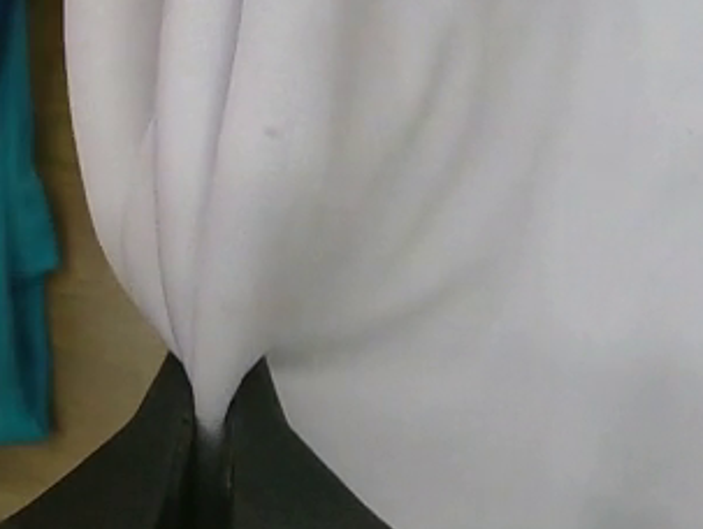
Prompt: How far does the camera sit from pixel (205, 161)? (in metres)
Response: roughly 0.123 m

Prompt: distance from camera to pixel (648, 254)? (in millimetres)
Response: roughly 206 mm

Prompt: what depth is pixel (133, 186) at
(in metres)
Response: roughly 0.130 m

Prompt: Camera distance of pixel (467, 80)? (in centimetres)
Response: roughly 17.0 cm

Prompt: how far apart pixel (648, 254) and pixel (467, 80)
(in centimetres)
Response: roughly 6.4 cm

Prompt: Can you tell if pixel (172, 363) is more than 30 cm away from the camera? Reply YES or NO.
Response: NO

